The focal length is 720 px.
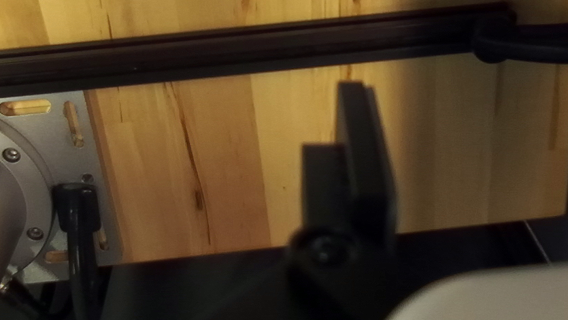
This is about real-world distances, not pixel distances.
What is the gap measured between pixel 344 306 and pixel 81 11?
1.056ft

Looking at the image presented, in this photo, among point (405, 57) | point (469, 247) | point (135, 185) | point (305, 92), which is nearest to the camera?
point (405, 57)

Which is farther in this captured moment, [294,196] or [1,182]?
[294,196]

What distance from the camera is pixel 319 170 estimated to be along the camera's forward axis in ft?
0.418

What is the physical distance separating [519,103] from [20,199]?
0.294 meters

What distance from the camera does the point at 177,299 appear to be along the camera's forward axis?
1.733ft

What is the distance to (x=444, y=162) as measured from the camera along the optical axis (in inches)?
17.44

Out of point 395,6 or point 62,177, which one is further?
point 62,177

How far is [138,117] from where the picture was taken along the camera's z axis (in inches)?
16.14

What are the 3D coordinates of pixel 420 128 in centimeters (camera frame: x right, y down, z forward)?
(8.1, -1.9, 42.9)

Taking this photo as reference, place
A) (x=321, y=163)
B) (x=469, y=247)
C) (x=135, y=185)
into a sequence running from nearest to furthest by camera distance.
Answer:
1. (x=321, y=163)
2. (x=135, y=185)
3. (x=469, y=247)

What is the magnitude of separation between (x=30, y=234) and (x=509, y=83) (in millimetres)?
300

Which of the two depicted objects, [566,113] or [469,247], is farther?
[469,247]

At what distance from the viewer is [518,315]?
0.074m

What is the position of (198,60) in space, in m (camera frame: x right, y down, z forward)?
(-0.046, -0.053, 0.383)

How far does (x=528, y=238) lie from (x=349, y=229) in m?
0.447

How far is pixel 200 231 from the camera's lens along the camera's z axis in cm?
45.7

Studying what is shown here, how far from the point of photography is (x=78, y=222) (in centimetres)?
42.7

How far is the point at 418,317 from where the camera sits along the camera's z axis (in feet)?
0.250

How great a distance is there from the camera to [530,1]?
390 millimetres

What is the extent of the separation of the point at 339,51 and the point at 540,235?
0.267 m

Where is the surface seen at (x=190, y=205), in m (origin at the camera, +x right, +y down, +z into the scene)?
(-0.057, 0.027, 0.445)

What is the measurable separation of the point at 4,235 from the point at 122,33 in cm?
12.3
